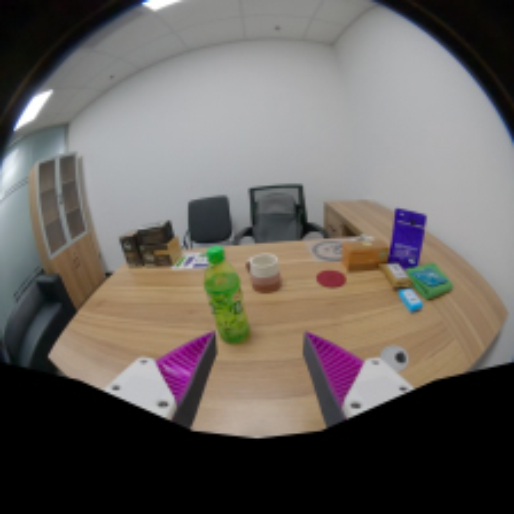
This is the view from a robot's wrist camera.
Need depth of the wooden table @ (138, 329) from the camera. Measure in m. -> Close to 0.426 m.
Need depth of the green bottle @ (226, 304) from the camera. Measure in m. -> Close to 0.338 m.
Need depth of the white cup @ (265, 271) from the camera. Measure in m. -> Close to 0.506 m.
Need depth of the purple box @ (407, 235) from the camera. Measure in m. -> Close to 0.505 m.
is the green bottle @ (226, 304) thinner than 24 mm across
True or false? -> False
